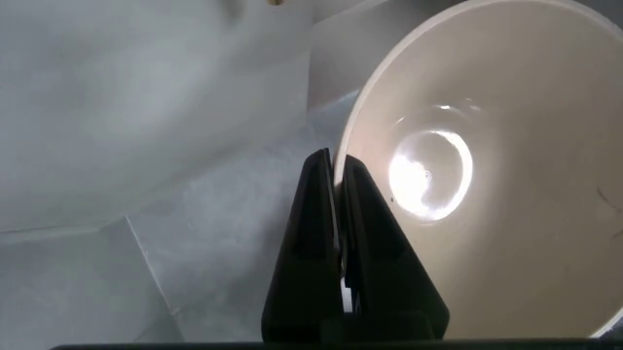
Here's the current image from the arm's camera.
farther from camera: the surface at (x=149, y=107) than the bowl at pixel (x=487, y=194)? yes
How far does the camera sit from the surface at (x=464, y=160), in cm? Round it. 18 centimeters
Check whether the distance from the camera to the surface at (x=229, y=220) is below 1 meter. yes
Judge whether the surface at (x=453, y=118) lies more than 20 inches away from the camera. no
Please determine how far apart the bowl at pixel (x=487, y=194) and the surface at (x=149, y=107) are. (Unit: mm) 262 millimeters
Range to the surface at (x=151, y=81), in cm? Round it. 23 centimeters
